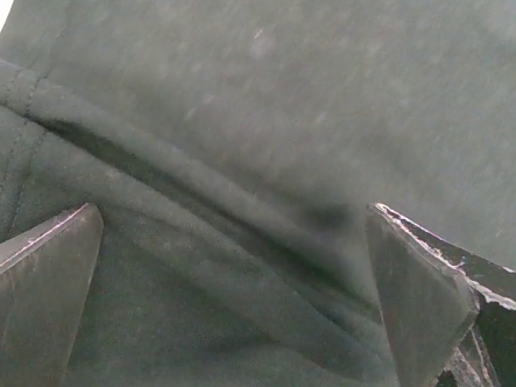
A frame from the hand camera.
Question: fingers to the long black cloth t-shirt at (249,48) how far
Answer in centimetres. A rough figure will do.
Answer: 6cm.

